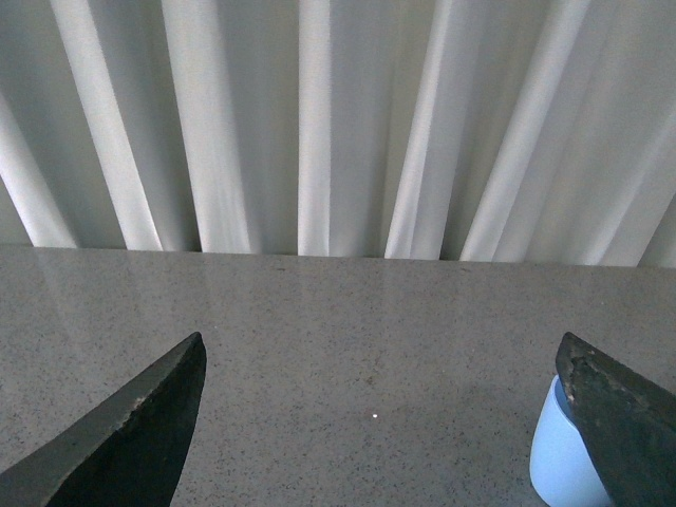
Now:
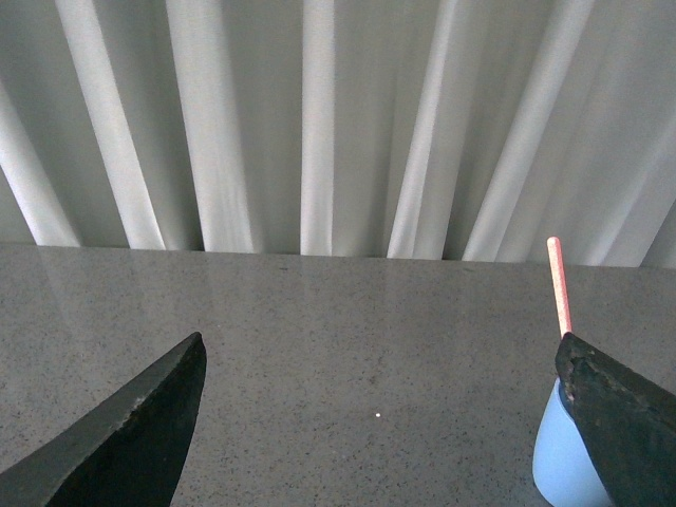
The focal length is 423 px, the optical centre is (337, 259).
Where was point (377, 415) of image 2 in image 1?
[374, 416]
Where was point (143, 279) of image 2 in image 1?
[140, 280]
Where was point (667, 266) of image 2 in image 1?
[664, 265]
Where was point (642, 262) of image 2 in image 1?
[639, 261]
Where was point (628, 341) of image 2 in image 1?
[626, 341]
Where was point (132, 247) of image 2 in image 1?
[129, 248]
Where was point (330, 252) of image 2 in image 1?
[327, 253]
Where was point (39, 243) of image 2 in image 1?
[36, 244]
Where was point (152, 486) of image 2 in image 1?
on the gripper
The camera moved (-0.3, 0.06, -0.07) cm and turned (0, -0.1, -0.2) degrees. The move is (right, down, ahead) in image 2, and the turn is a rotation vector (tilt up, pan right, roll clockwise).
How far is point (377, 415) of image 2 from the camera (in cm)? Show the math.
In image 1: (374, 416)
Lens distortion: small
Without the rotation = (374, 416) rotated by (0, 0.1, 0.2) degrees = (374, 416)
Parallax in x = 374 - 377 = -3 px, too small to triangulate
Depth ≈ 41.9 cm
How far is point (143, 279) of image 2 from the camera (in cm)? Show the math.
In image 1: (140, 280)
Lens distortion: small
Without the rotation = (140, 280) rotated by (0, 0.1, 0.2) degrees = (141, 279)
Parallax in x = 141 - 143 = -2 px, too small to triangulate
Depth ≈ 60.9 cm
